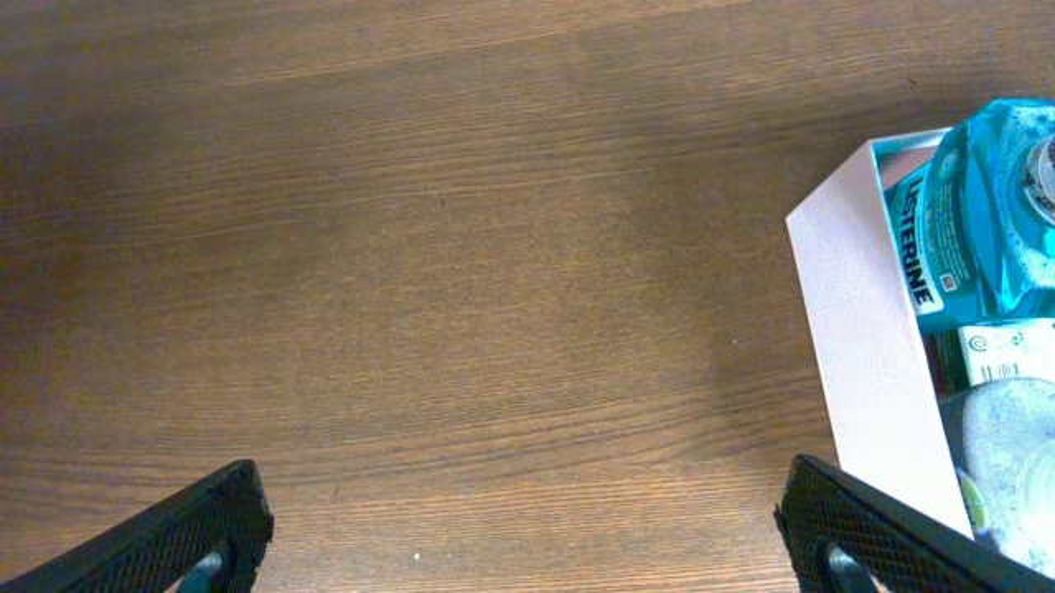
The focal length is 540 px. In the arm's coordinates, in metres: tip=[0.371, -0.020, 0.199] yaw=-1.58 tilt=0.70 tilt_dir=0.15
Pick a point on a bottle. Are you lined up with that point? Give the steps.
Bottle: at (973, 205)
Going straight down, the gripper lands at: (574, 444)
Offset right in the image ≈ 0.141 m
Offset up in the image ≈ 0.084 m
Image right, in the arm's axes = (cos(yaw), sin(yaw)) = (cos(-1.58), sin(-1.58)) = (-0.009, -1.000)
Image up, in the arm's axes = (-sin(yaw), cos(yaw)) = (1.000, -0.009)
Move = offset right × image right + offset up × image up = 0.141 × (-0.009, -1.000) + 0.084 × (1.000, -0.009) = (0.083, -0.142) m
Goal = tip + move = (0.371, -0.020) + (0.083, -0.142) = (0.454, -0.162) m
Distance to move = √(0.083² + (-0.142)²) = 0.164 m
Lined up (within 0.02 m)? 0.164 ≥ 0.02, so no
